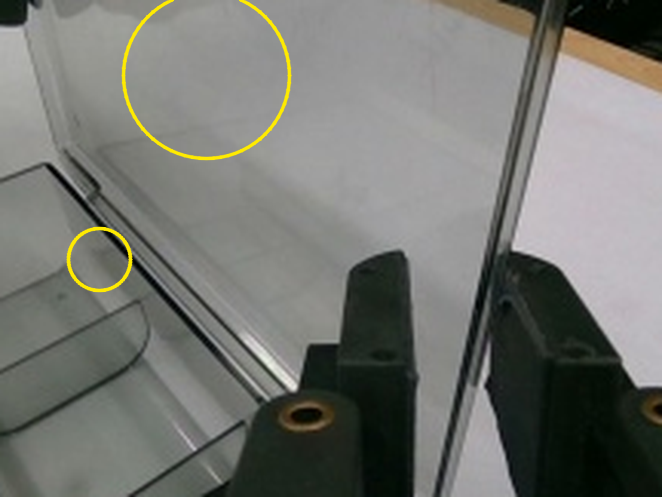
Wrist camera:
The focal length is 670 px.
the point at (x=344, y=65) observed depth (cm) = 10
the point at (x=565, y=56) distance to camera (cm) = 38
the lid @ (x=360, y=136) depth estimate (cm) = 10
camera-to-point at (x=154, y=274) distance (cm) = 19
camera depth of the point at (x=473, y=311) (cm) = 9
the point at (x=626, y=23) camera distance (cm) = 177
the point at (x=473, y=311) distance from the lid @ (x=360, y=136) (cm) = 3
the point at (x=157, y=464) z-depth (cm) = 19
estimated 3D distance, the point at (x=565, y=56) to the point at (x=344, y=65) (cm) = 33
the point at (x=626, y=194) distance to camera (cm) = 28
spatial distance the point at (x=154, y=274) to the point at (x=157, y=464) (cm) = 5
